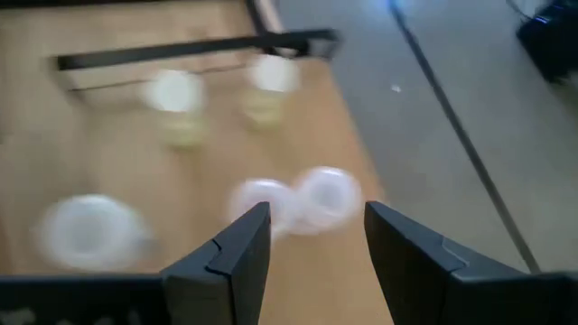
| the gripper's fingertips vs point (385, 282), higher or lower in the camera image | Higher. |
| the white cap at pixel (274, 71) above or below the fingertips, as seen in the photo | Above. |
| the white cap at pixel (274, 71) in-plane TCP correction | Left by 23 mm and up by 45 mm. |
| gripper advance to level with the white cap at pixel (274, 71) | 90 mm. |
